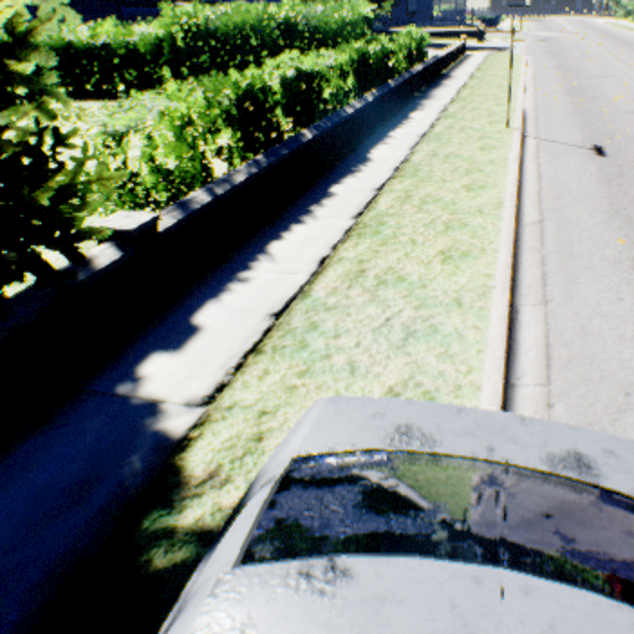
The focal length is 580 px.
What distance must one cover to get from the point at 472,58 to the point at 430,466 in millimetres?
29783

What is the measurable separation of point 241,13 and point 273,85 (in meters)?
9.99

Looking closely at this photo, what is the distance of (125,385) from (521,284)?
3937 mm

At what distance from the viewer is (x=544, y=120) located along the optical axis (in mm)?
13547

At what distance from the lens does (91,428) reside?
4.51m

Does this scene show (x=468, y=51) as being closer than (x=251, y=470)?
No

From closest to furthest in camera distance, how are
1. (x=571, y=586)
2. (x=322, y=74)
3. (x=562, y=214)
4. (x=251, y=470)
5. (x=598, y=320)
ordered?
(x=571, y=586) < (x=251, y=470) < (x=598, y=320) < (x=562, y=214) < (x=322, y=74)

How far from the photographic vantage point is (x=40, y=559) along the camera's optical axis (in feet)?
11.8

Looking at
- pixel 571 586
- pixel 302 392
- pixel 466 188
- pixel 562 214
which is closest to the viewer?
pixel 571 586

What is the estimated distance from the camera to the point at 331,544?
5.20 ft

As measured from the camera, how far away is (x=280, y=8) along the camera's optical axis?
1739cm

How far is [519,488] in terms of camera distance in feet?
6.46

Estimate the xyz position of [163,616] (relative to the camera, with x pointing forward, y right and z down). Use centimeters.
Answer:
(321, -71, 140)

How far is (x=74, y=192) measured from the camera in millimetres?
4921

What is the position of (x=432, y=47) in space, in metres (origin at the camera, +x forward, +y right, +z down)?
(35.80, 7.70, -18.08)

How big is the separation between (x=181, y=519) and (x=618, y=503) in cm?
253

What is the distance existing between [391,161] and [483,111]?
18.7 feet

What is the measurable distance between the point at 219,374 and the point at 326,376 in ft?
2.83

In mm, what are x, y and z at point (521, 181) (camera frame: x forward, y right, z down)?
(9209, 3462, -2297)

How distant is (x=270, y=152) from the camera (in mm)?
8357

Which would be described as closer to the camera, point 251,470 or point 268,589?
point 268,589

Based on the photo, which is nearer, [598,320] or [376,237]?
[598,320]

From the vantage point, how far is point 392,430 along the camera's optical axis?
2.42 metres
